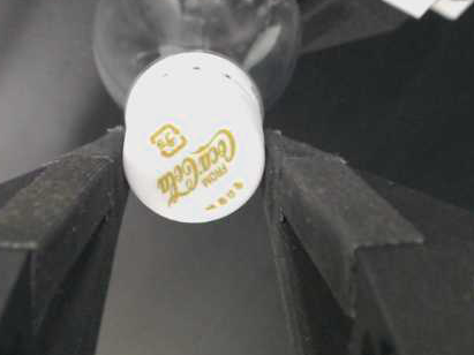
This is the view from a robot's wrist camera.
(1) Estimate the white bottle cap's real width, not how big it looks in the image. Use cm.
Solution: The white bottle cap is roughly 3 centimeters across.
